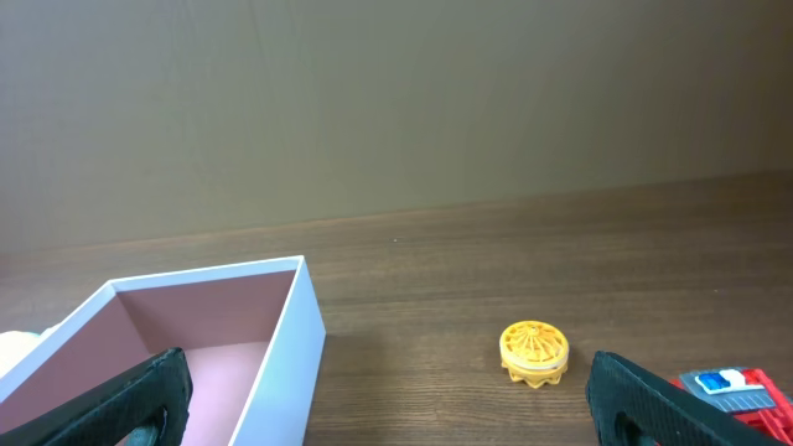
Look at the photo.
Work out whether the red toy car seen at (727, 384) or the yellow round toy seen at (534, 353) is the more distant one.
The yellow round toy
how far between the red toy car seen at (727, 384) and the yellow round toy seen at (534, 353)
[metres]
0.118 metres
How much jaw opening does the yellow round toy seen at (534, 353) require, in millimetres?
49 millimetres
